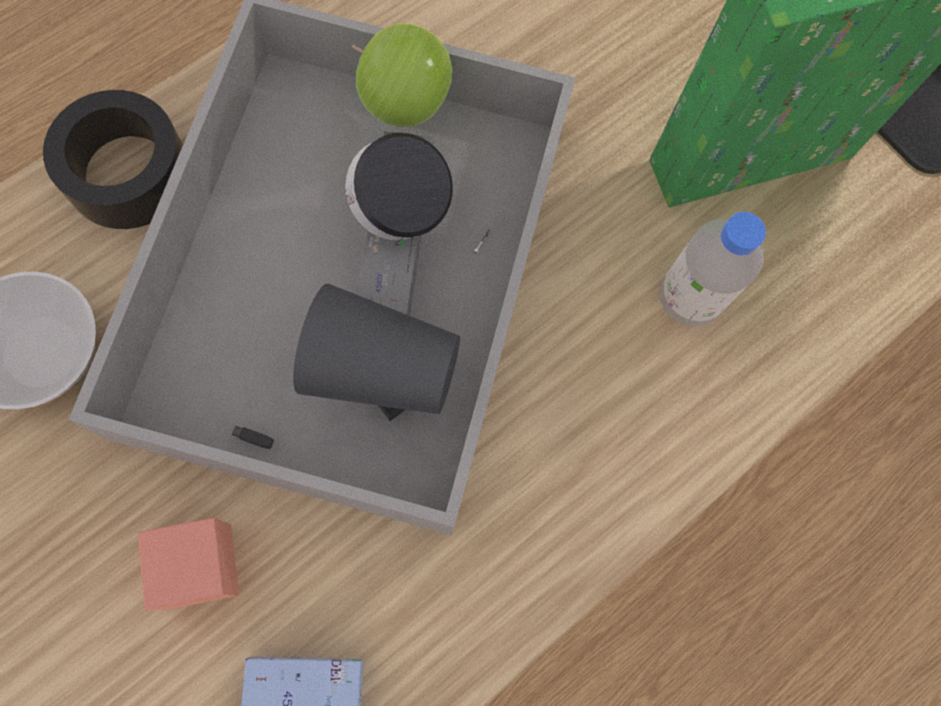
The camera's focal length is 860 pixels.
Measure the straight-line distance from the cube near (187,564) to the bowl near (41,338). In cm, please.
Around 25.1 cm.
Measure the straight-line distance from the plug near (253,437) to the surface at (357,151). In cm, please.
Around 28.2 cm.
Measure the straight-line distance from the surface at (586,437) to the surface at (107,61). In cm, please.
Around 127.5 cm.
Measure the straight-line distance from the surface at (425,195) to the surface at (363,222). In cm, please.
Around 5.5 cm.
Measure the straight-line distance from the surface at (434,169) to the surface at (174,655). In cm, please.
Around 43.7 cm.
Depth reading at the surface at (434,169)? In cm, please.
Around 70.4 cm.
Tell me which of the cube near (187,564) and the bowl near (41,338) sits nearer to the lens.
The cube.
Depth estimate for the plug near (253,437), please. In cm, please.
Around 70.9 cm.
